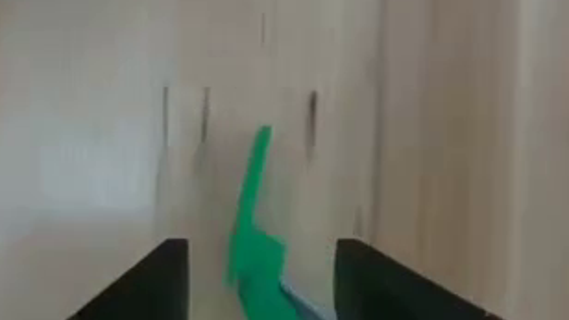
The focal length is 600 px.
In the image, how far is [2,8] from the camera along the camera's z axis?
14.4 centimetres

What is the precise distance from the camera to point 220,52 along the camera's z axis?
0.149m

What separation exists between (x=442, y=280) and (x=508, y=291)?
0.054 ft

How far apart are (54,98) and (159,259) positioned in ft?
0.236

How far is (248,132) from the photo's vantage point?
0.149 m

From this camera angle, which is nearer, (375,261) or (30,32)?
(375,261)

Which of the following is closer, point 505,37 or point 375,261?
point 375,261

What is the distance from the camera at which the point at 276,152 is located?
15.0cm

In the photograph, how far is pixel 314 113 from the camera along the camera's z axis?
151mm

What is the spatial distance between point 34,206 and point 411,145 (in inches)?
3.74

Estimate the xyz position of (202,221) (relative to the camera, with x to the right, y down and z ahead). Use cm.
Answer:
(-2.1, 1.5, 14.7)

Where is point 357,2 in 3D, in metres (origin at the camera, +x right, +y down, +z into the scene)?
(0.018, -0.039, 0.153)

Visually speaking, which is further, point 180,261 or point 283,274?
point 283,274

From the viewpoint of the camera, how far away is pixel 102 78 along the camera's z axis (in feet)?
0.479

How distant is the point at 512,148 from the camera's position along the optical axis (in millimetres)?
155

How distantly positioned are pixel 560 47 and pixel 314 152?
6.7cm

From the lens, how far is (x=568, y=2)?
15.8 cm

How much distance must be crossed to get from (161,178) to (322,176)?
0.040m

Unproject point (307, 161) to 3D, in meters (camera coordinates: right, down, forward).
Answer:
(0.005, 0.000, 0.150)

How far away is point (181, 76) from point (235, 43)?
0.052 feet

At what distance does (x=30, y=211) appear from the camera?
14.3cm
